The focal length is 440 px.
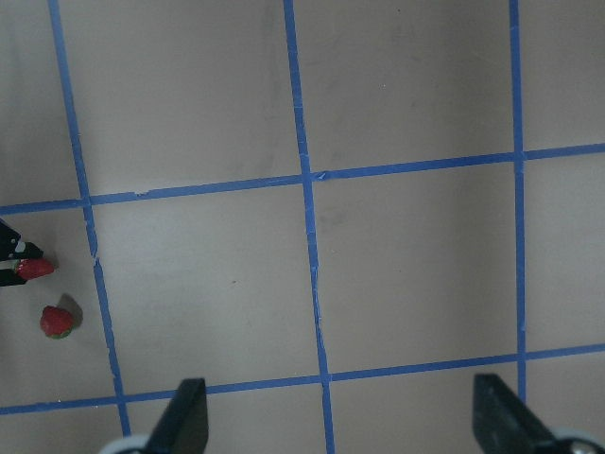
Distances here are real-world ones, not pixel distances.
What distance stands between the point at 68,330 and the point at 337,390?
0.316 meters

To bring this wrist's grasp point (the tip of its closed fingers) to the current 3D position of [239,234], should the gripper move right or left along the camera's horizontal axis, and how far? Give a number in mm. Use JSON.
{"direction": "left", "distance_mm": 84}

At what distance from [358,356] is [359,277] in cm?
9.6

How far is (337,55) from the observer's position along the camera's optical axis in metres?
0.462

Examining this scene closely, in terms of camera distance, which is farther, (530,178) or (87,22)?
(530,178)

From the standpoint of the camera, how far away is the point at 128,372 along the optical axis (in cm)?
51.6

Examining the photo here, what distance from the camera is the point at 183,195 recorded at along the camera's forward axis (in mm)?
483

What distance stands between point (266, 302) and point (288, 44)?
11.11 inches

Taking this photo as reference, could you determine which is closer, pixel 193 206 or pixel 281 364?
pixel 193 206

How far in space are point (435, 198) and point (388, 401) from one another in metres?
0.251

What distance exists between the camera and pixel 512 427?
0.386 feet

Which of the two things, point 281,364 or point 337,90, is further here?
point 281,364

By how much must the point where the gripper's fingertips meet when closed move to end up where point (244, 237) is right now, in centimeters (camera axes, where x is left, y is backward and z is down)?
(7.9, -33.2, -4.7)

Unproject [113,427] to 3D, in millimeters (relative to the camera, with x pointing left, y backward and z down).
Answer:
(229, -528, 241)

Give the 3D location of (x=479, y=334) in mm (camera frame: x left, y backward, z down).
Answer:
(-208, -519, 126)

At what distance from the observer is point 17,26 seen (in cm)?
44.9

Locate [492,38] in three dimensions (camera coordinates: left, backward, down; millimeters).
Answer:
(-198, -463, -201)

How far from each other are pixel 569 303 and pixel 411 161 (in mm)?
255

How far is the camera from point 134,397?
0.522 metres

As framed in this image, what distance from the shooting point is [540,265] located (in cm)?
50.7

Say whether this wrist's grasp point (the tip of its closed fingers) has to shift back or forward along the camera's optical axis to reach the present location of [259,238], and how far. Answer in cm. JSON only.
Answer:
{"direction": "forward", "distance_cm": 33.3}

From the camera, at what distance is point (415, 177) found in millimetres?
486

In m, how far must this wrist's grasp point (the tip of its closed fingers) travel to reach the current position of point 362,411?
0.412

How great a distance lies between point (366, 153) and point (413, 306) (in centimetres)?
18.6

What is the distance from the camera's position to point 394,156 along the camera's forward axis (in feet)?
1.579
